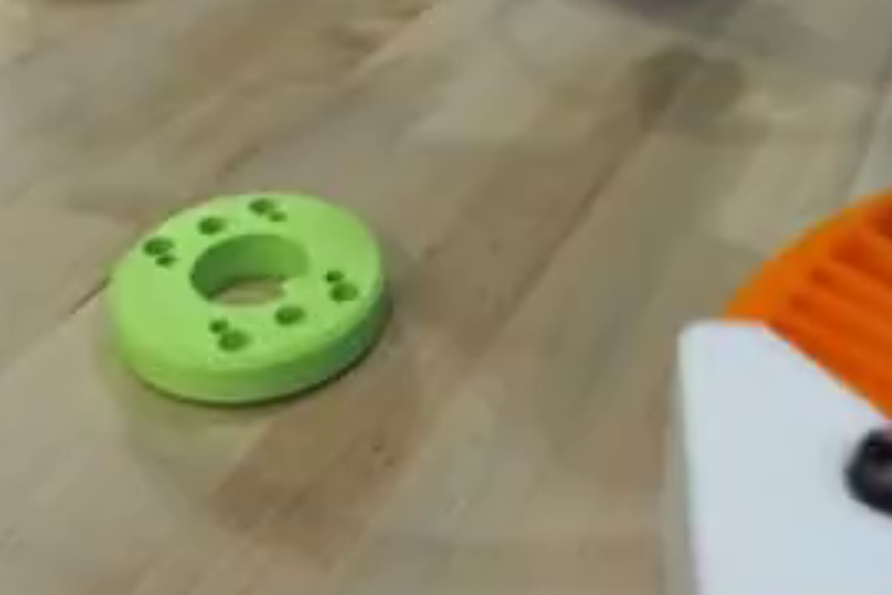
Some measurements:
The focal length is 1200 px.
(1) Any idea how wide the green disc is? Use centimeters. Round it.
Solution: I'd say 8cm.
